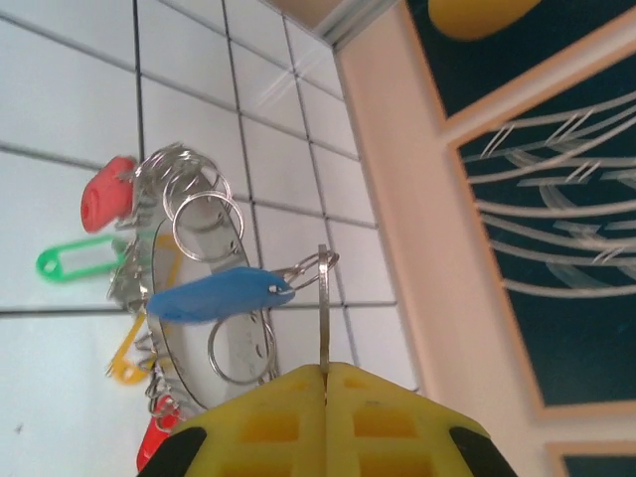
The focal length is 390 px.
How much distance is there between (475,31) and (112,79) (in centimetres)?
42.8

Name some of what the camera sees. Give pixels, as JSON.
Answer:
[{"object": "flat grey metal keyring", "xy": [323, 308]}]

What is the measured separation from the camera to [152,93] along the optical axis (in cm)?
32.4

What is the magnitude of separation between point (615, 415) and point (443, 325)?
0.590 feet

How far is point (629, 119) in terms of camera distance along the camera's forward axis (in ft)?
1.225

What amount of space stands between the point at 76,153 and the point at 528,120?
44.2 centimetres

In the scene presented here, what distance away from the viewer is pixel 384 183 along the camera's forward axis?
1.846 ft

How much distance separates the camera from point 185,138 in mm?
333

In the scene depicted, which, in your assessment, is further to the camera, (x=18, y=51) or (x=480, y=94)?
(x=480, y=94)

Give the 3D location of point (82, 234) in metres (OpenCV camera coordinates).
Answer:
(-0.149, -0.005, 0.246)

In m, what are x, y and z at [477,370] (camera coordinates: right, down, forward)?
(0.182, 0.145, 0.444)

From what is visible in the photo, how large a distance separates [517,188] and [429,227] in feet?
0.369

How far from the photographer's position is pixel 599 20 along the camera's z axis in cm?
39.9

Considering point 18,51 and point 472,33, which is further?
point 472,33

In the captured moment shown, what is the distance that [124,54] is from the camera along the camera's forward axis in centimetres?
31.9

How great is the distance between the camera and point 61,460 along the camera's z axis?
200mm

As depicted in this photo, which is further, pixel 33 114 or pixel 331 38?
pixel 331 38

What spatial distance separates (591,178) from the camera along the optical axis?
389 millimetres
